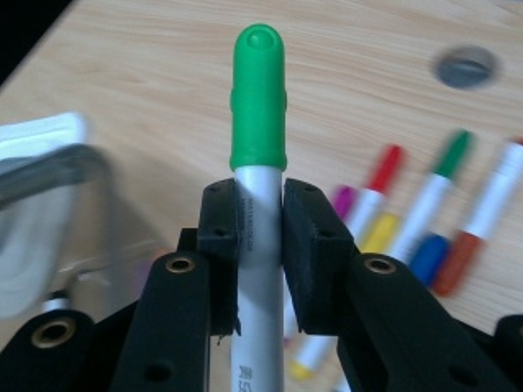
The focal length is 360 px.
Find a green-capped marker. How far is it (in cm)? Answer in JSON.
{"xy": [259, 99], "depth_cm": 10.1}
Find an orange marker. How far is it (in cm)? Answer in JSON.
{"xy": [517, 156], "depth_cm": 25.5}
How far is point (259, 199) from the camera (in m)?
0.096
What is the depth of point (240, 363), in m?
0.090
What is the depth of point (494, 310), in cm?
23.3
